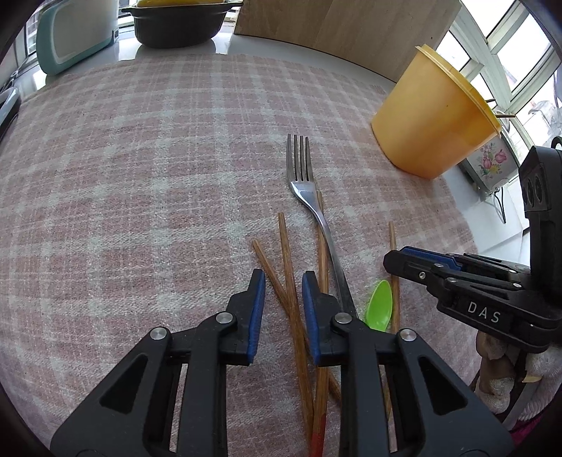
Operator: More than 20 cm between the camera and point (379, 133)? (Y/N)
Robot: Y
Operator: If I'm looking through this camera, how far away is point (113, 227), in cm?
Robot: Roughly 10.9 cm
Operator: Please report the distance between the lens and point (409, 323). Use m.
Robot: Roughly 0.150 m
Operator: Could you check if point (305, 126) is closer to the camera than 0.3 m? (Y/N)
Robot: Y
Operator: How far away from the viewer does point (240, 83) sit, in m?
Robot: Roughly 0.210 m
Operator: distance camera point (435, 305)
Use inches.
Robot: Roughly 6.6 in
